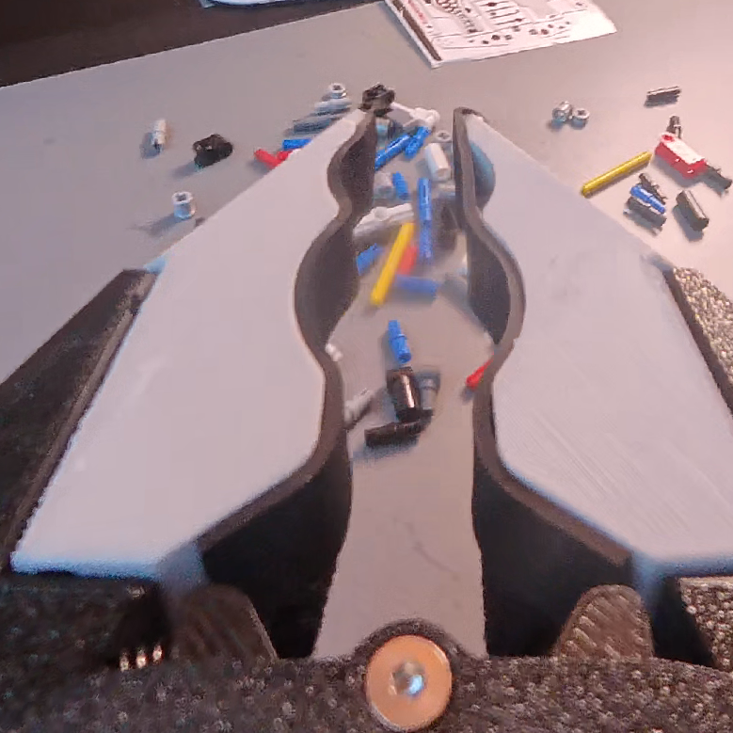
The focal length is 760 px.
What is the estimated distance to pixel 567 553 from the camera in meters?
0.073

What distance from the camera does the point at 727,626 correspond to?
0.207ft

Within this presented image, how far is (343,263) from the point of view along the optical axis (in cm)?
10.3

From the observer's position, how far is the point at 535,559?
0.077 meters

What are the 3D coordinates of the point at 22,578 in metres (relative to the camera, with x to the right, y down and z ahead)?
(-0.028, 0.016, 0.070)

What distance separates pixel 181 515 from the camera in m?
0.073

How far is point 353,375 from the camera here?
0.788ft

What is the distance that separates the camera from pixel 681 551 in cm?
6.7

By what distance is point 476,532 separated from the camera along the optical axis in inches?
7.69

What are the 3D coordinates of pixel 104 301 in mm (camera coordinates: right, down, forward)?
(-31, -9, 94)

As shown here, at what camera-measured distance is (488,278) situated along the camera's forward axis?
0.337 ft
